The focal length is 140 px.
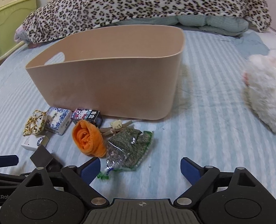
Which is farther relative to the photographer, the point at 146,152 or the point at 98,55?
the point at 98,55

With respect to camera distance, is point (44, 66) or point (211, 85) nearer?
point (44, 66)

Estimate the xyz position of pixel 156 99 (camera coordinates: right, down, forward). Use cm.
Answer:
(2.4, -1.6, 19.6)

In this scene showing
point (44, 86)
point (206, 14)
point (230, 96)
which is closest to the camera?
point (44, 86)

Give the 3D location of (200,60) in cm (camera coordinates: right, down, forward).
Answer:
(17.5, -15.1, 36.7)

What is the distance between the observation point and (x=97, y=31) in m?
0.321

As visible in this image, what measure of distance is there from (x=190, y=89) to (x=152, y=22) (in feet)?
1.666

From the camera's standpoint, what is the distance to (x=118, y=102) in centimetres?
21.0

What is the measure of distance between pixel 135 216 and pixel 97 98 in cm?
18.8

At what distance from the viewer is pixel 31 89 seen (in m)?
0.351

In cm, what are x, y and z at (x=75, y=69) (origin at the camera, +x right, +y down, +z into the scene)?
(-8.2, -5.7, 17.3)

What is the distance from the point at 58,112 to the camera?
246 millimetres

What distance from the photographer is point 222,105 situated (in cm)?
24.6

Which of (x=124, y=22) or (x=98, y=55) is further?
(x=124, y=22)

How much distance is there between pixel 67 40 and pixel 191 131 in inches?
14.44

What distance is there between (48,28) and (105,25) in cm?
35.2

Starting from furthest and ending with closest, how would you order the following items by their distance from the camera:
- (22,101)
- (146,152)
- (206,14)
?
(206,14) → (22,101) → (146,152)

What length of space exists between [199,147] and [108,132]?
139 mm

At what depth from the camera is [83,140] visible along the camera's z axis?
0.663 feet

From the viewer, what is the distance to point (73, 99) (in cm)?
22.9

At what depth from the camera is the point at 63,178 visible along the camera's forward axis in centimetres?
7.5

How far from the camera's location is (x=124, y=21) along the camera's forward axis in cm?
59.7
